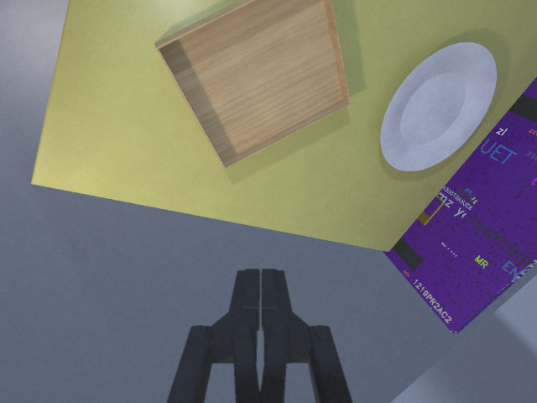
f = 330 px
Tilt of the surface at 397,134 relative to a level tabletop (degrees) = 18
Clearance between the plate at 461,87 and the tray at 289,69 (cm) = 8
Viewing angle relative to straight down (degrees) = 43
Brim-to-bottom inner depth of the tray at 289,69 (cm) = 2
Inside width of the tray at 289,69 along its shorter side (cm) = 18
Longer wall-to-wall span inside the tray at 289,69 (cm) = 21
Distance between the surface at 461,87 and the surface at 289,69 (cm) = 34
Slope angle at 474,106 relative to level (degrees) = 16
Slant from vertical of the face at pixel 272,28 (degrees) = 90
